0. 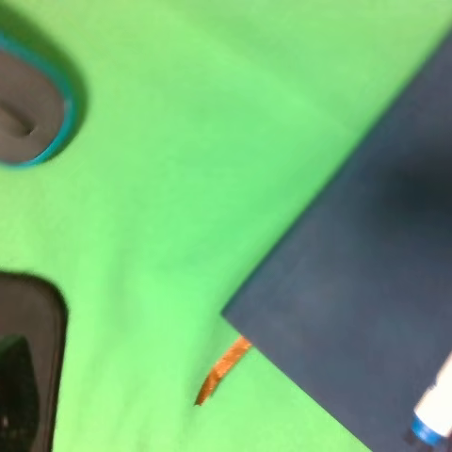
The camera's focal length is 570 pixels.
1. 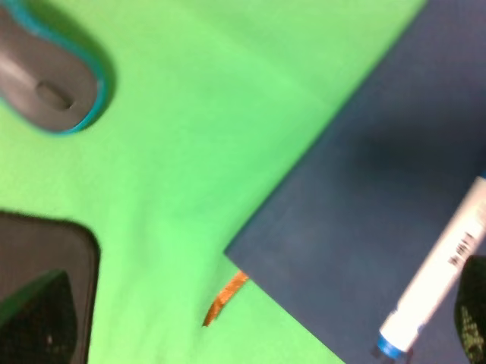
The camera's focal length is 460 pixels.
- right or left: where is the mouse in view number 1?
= left
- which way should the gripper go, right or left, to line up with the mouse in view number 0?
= left
